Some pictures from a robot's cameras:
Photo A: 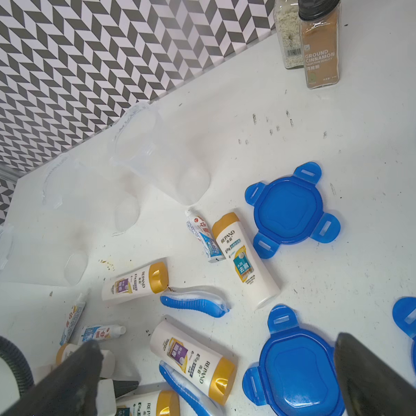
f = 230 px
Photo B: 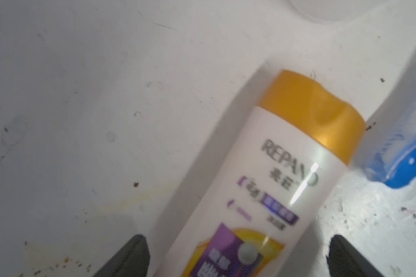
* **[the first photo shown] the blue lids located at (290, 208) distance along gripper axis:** 20.6cm
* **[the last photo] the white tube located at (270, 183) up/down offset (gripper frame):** up: 3.2cm
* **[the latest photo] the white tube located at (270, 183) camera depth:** 7.9cm
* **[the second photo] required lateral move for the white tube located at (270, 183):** right
